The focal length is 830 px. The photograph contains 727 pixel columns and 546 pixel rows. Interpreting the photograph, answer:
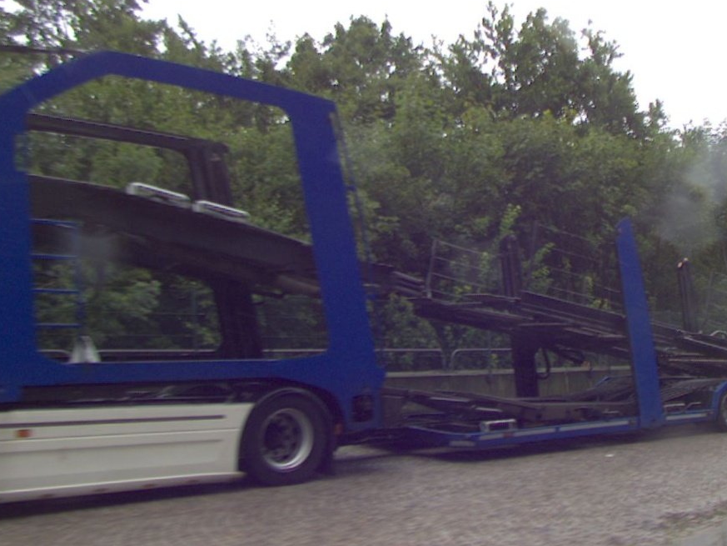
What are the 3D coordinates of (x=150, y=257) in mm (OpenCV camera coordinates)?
(-2500, -169, 10095)

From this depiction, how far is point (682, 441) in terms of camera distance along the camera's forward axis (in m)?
11.5

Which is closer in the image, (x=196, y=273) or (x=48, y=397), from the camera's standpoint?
(x=48, y=397)

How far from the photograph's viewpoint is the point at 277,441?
8.53 m

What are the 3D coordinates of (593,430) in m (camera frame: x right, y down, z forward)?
(3.15, 2.06, 10.96)

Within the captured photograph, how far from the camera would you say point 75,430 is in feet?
23.5

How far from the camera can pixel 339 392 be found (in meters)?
8.65

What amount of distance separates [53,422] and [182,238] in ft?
6.43

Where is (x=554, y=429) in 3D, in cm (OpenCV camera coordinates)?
(249, 196, 1047)

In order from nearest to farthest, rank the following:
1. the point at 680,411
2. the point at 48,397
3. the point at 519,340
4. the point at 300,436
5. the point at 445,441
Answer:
the point at 48,397 < the point at 300,436 < the point at 445,441 < the point at 680,411 < the point at 519,340

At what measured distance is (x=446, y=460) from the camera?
981cm

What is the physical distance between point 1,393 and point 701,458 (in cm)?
778

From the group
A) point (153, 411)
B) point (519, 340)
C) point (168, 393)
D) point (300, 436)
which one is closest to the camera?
point (153, 411)

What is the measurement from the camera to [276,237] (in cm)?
852

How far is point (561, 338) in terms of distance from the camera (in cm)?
1401

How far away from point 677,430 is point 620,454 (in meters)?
3.13

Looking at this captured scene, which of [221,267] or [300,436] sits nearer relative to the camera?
[300,436]

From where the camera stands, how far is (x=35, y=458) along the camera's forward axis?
696 centimetres

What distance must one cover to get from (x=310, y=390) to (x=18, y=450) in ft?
11.1

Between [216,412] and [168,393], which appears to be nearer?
[216,412]

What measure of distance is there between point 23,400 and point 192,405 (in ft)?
4.79

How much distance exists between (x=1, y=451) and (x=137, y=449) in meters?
1.13

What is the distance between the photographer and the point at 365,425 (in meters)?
8.86
